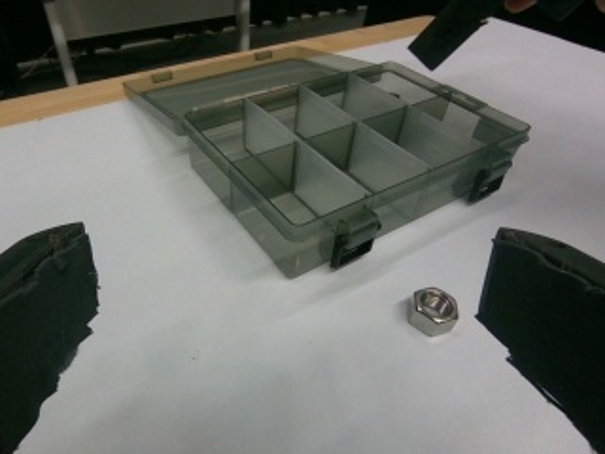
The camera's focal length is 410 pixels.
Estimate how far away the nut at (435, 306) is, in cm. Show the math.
Actual size: about 2.3 cm
Edges: (423, 332), (443, 291)
Size in pixels = sqrt((443 - 423)^2 + (332 - 291)^2) = 46 px
Distance from the camera = focal length * actual size / size in pixels = 410 * 2.3 / 46 = 20.5 cm
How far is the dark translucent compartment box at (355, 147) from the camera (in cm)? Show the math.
Actual size: about 21.1 cm
Edges: (204, 179), (510, 116)
Size in pixels = sqrt((510 - 204)^2 + (179 - 116)^2) = 312 px
Distance from the camera = focal length * actual size / size in pixels = 410 * 21.1 / 312 = 27.7 cm
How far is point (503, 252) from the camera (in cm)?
8.0
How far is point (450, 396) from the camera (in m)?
0.179
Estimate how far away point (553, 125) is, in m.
0.354
